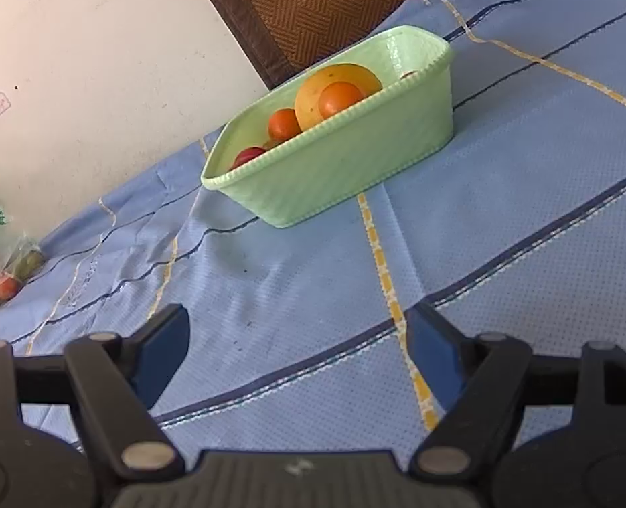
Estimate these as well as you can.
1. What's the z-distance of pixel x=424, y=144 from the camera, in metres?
Approx. 0.284 metres.
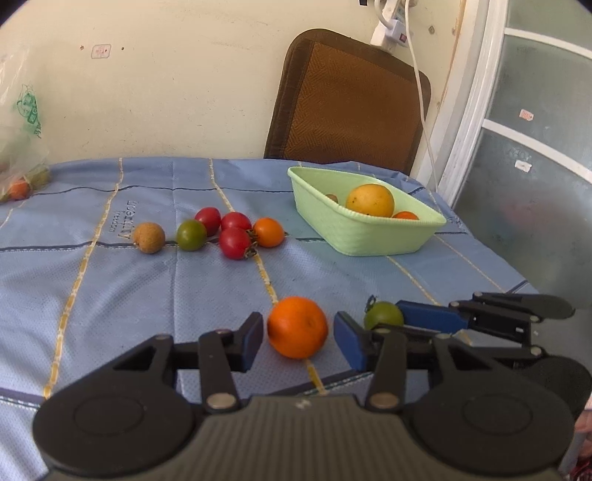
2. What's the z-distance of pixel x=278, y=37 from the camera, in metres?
Approx. 0.364 metres.
